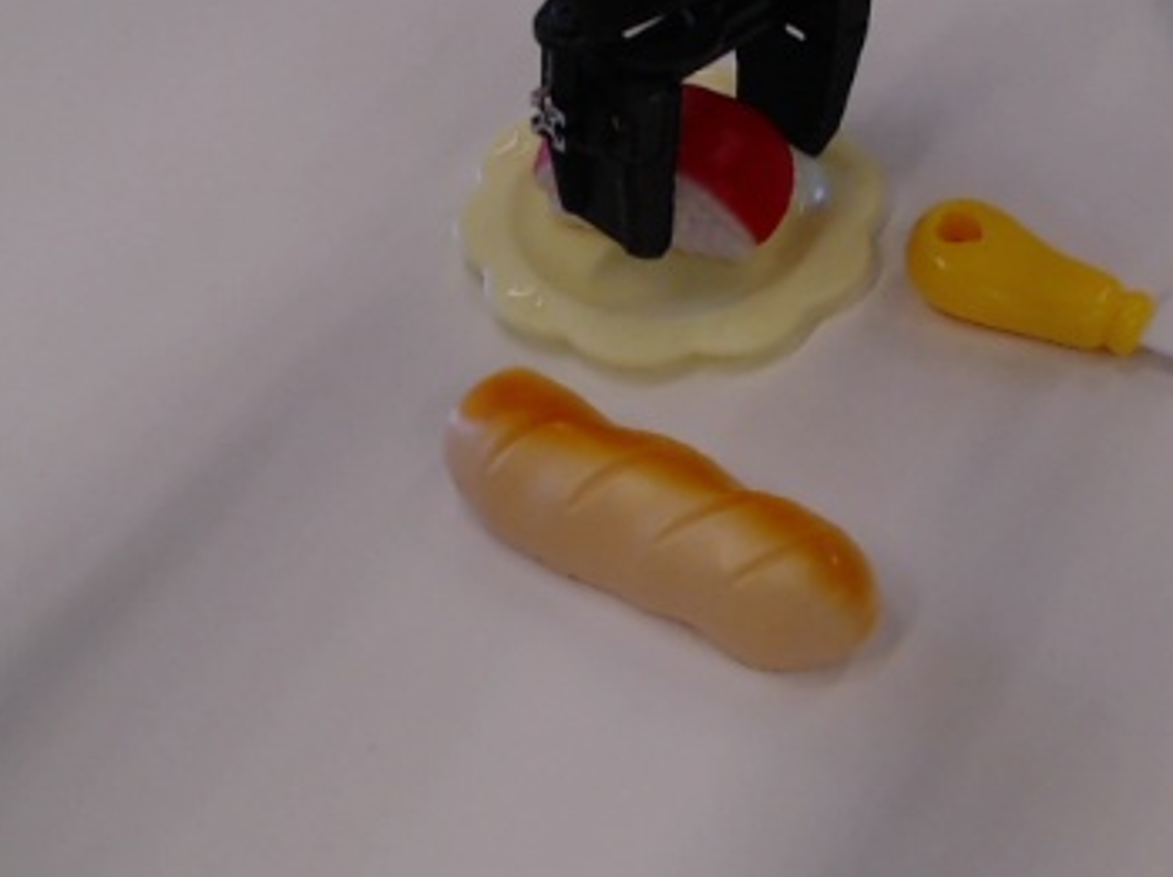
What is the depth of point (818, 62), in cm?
47.5
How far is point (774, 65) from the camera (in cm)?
48.6
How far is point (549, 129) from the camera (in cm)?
42.2
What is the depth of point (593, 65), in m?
0.416
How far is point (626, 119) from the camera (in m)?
0.418
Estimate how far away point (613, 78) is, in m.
0.418
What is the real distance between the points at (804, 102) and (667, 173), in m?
0.058
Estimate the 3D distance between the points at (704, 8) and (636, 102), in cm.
3.9
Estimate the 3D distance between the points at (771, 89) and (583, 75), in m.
0.081
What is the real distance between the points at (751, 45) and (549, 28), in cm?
9.2
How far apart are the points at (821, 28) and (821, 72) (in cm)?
1.2
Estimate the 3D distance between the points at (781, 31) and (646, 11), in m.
0.072
